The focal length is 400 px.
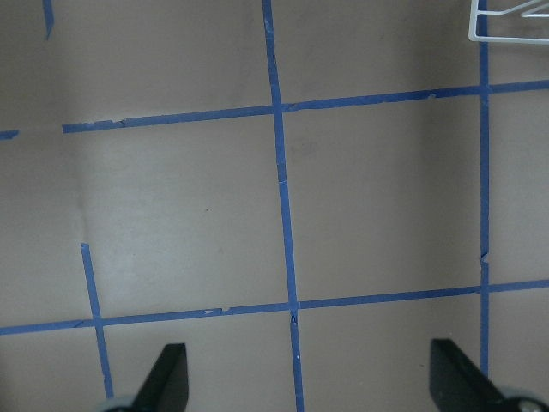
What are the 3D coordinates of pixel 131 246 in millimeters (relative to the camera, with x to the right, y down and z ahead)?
(-176, 49, 486)

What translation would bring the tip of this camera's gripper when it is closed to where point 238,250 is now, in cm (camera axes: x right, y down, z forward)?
(-5.7, -0.4, 32.7)

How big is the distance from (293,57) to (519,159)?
290 mm

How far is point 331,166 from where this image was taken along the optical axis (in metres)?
0.47

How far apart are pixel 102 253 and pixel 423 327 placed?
0.41m

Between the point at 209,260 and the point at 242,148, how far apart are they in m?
0.14

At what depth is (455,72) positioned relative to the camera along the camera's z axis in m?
0.45

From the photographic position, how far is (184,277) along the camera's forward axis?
492 millimetres

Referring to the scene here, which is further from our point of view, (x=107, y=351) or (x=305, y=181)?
(x=107, y=351)

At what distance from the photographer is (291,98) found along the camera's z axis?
1.502 feet

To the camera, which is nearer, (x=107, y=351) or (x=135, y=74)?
(x=135, y=74)

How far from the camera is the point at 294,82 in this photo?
0.46 meters

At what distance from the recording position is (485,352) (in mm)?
509

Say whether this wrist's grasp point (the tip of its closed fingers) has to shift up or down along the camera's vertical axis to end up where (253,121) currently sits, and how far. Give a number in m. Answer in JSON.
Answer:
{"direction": "up", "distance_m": 0.156}

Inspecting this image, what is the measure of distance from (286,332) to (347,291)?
94 millimetres

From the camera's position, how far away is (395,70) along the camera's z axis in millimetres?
453

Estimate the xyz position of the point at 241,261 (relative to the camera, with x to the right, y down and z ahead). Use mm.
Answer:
(-43, 68, 489)

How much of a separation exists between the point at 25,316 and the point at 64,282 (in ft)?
0.23

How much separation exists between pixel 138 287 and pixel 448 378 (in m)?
0.43

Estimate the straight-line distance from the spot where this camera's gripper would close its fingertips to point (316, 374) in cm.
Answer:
39.0

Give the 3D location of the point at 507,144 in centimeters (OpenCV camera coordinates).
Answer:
(27.1, -7.2, 46.6)

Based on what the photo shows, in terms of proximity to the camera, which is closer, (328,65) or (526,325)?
(328,65)

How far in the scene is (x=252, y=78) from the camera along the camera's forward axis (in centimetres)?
45.4

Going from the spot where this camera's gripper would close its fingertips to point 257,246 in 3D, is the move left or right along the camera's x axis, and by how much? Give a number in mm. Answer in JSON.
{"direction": "left", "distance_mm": 34}

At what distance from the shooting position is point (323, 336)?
50.6 cm
